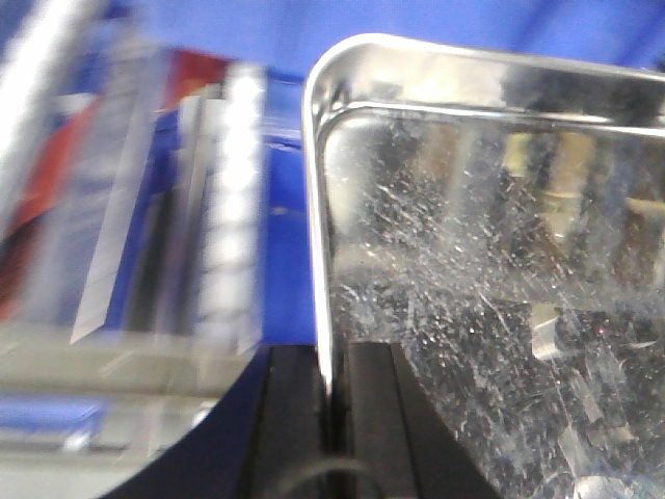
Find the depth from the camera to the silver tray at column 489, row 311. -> The depth is 171 mm.
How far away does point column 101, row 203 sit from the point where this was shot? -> 354 mm.
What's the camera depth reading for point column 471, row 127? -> Its depth is about 210 mm.
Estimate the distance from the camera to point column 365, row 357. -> I'd say 102 mm.
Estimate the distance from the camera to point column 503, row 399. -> Somewhere near 156 mm.
